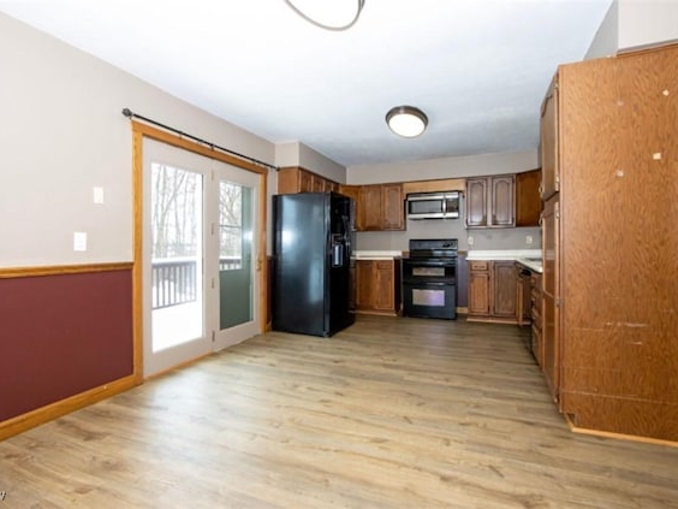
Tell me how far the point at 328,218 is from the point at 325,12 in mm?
2587

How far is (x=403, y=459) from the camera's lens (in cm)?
191

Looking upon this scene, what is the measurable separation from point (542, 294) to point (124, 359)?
129 inches

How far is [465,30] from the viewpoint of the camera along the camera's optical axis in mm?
2419

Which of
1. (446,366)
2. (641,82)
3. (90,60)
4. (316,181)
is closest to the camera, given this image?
(641,82)

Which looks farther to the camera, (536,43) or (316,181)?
(316,181)

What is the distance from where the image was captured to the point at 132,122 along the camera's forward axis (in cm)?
283

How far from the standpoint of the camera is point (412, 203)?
6.09 m

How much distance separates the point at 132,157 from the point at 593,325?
3396 millimetres

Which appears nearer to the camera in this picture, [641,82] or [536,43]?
[641,82]

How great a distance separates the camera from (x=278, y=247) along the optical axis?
15.4 feet

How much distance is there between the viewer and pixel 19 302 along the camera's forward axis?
212 centimetres

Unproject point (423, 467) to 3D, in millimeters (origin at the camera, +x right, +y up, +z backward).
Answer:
(417, -1056, -1838)

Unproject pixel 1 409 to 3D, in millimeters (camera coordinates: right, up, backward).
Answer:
(-1943, -892, -2023)

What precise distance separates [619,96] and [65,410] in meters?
3.89

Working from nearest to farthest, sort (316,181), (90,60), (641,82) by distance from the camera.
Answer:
(641,82), (90,60), (316,181)

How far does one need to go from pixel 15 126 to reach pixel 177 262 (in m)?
1.58

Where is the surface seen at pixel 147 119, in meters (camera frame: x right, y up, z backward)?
(-1.58, 1.11, -2.94)

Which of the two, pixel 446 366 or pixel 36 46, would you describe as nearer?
pixel 36 46

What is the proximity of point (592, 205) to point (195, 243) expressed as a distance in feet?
10.5

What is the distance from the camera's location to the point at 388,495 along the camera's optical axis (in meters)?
1.62

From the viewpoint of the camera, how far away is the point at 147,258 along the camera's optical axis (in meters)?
3.00

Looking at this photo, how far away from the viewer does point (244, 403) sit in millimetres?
2538
